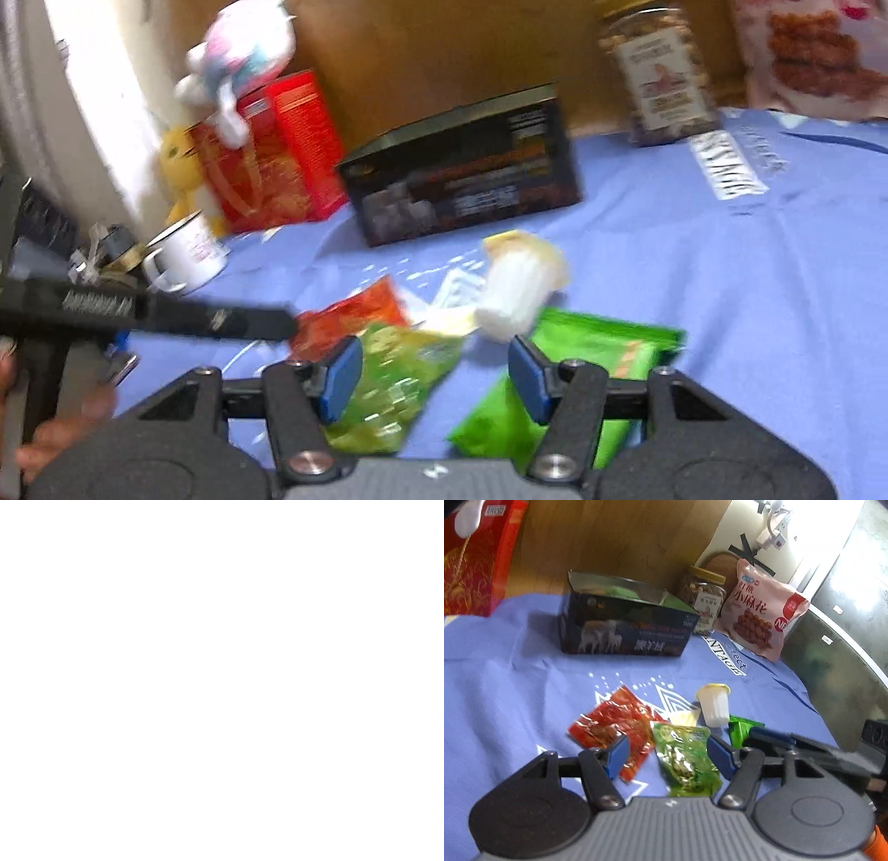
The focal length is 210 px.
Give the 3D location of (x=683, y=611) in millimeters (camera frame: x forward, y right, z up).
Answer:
(288, 18, 115)

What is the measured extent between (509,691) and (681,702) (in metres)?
0.204

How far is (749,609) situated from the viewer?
0.494m

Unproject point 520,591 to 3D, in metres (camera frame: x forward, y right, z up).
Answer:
(0.295, -0.301, 0.198)

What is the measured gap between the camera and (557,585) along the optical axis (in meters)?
0.345

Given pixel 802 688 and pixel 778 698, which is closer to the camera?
pixel 778 698

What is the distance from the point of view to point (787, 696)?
1.473 feet

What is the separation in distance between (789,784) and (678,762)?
13.1cm

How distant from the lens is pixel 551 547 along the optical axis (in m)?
0.279

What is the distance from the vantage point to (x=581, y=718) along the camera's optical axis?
0.174 m

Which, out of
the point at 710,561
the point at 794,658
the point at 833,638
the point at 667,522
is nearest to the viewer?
the point at 667,522

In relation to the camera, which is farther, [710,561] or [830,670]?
[830,670]

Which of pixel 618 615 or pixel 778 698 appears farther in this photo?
pixel 778 698

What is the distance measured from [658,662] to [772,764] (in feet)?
0.818

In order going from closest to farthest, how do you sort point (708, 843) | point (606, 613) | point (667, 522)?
1. point (708, 843)
2. point (606, 613)
3. point (667, 522)

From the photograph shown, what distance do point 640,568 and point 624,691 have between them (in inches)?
12.84

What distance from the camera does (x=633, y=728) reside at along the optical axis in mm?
191

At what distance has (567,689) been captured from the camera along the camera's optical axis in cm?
19.7

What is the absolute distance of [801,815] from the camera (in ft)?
0.152

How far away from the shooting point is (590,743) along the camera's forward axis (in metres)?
0.165

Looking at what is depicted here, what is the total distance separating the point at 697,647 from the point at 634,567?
9.00 inches

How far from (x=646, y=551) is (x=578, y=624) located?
0.279 meters

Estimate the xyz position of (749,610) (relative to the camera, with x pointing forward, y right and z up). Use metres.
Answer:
(0.494, 0.207, 0.213)
